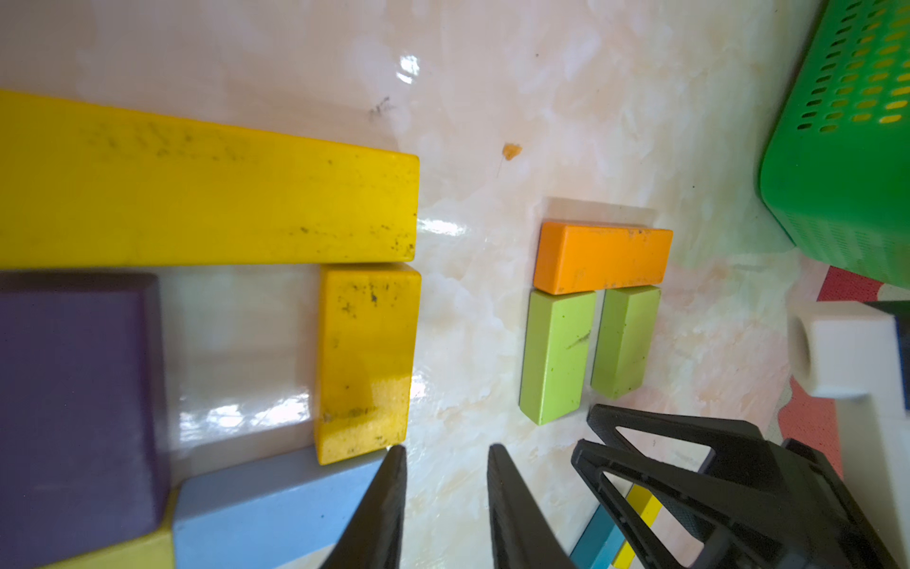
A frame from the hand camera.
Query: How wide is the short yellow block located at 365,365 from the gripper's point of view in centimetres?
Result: I'd estimate 3.0 centimetres.
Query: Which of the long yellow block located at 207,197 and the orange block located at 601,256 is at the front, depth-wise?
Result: The long yellow block is the nearer one.
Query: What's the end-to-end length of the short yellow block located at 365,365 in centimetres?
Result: 6.0 centimetres or so.
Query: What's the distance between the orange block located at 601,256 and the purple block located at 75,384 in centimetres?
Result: About 17.1 centimetres apart.
